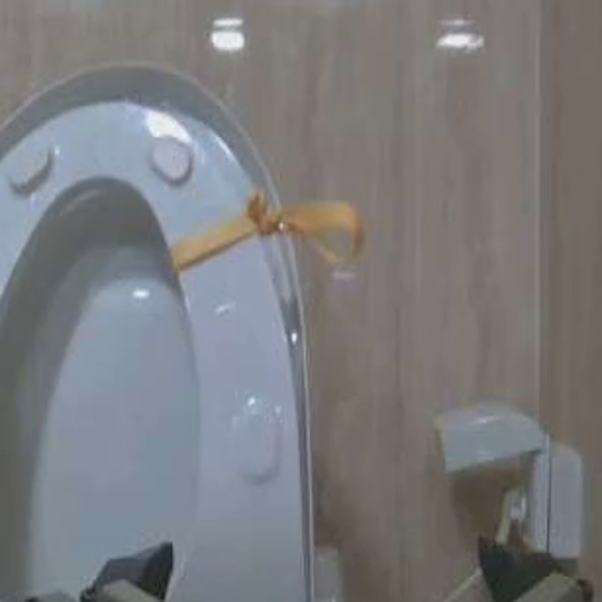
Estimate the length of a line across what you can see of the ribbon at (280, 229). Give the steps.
True span ~ 13.9 cm
Edge pixels: (200, 232), (362, 226)
Apparent span = sqrt((362 - 200)**2 + (232 - 226)**2) = 162 px
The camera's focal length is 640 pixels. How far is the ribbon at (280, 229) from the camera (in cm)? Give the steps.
Depth = focal length * true span / apparent span = 640 * 13.9 / 162 = 54.9 cm
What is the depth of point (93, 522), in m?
0.581
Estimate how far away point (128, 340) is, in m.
0.601
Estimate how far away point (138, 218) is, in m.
0.590
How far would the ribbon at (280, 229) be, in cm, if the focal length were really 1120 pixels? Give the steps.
Depth = focal length * true span / apparent span = 1120 * 13.9 / 162 = 96.1 cm
